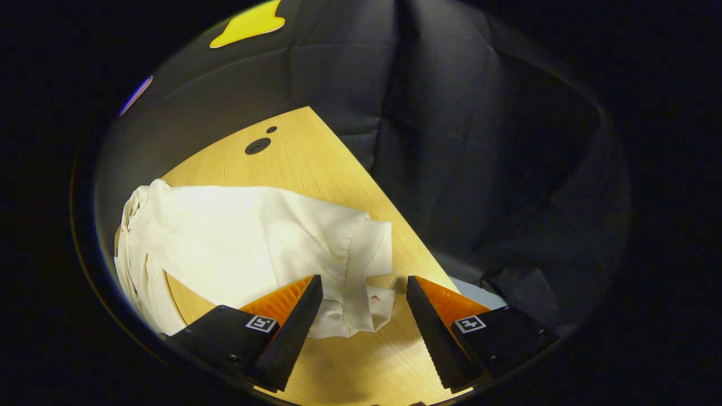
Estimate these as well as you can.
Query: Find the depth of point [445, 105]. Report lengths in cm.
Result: 35.4 centimeters
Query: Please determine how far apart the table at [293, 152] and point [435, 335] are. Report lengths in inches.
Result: 11.9 inches
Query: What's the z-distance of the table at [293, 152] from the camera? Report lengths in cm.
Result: 26.1 centimeters
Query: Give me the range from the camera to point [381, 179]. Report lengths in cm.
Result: 69.4 centimeters
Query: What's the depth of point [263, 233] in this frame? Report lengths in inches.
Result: 6.5 inches
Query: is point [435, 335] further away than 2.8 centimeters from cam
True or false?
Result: true
